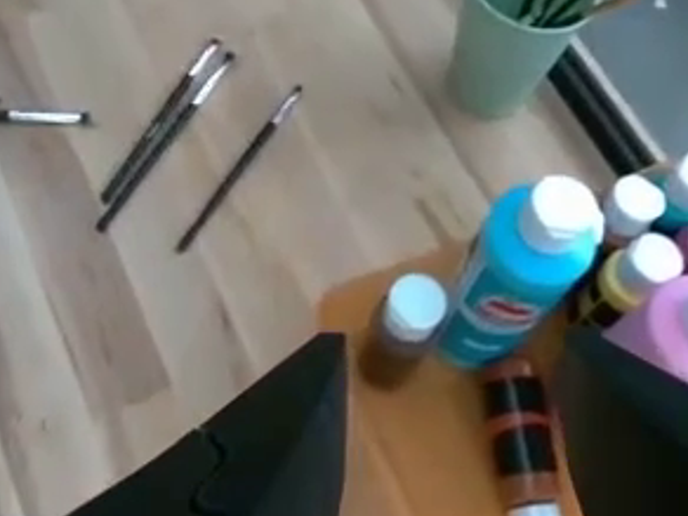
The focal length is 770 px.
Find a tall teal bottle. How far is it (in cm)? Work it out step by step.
Location: (543, 229)
Opposite edges: (471, 250), (564, 296)
Size in the image = sqrt((564 - 471)**2 + (296 - 250)**2) = 104 px
Real size ~ 4.5 cm
Distance = focal length * real size / size in the image = 770 * 4.5 / 104 = 33.3 cm
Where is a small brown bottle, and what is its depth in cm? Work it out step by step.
Location: (411, 312)
Opposite edges: (373, 316), (430, 344)
Size in the image = sqrt((430 - 373)**2 + (344 - 316)**2) = 64 px
Real size ~ 3.0 cm
Distance = focal length * real size / size in the image = 770 * 3.0 / 64 = 36.1 cm
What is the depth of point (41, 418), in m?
0.394
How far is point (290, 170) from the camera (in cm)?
48.8
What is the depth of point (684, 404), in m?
0.080
